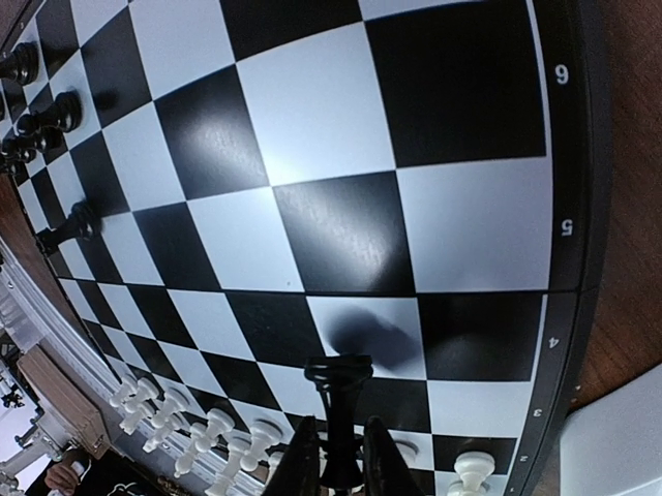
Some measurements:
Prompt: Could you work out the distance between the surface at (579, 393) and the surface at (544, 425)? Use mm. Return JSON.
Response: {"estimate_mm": 22}

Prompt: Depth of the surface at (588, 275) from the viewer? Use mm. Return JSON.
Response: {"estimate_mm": 66}

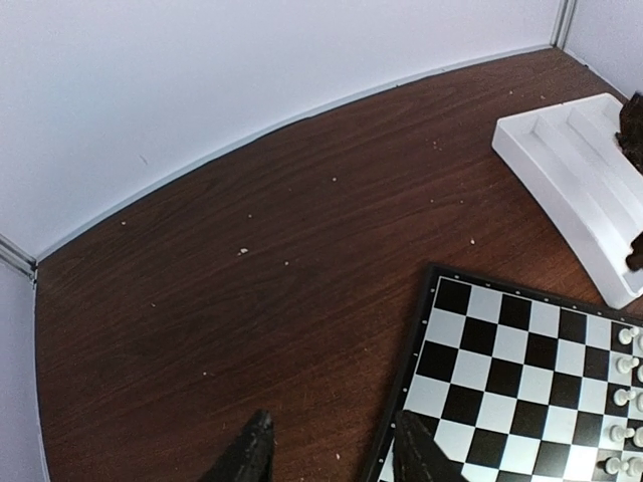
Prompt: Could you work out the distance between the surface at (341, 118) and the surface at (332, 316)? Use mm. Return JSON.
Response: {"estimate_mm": 294}

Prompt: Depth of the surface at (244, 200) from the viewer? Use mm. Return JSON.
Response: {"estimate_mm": 414}

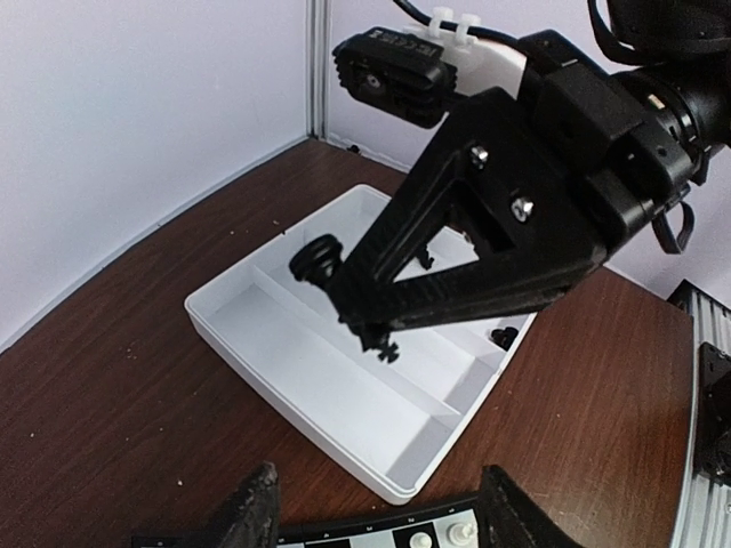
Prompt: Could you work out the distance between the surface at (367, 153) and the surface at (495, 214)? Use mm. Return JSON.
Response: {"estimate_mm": 631}

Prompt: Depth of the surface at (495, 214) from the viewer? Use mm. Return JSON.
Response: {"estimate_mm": 112}

